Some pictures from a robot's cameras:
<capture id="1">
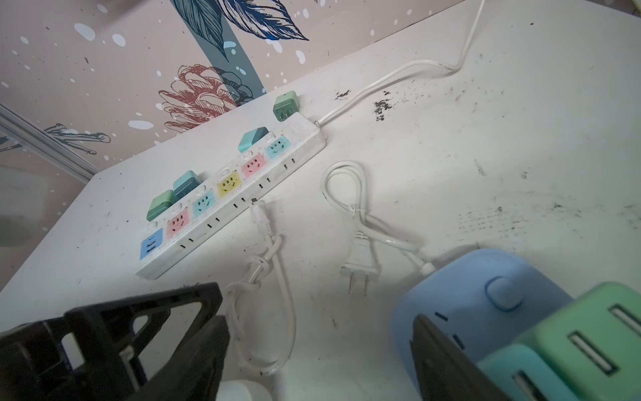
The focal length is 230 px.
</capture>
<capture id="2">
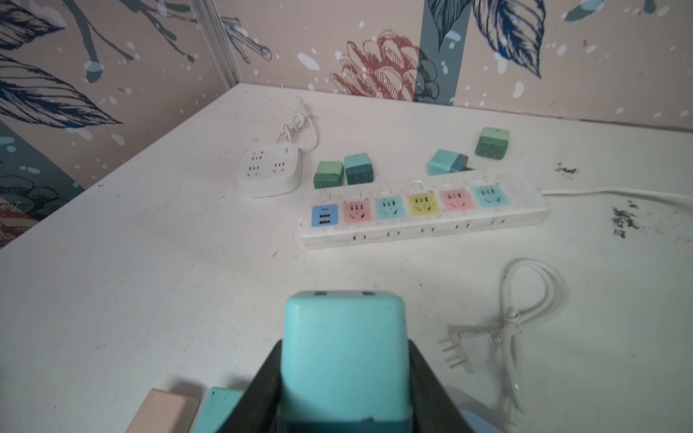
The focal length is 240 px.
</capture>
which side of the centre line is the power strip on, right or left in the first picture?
Left.
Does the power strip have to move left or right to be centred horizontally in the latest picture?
Left.
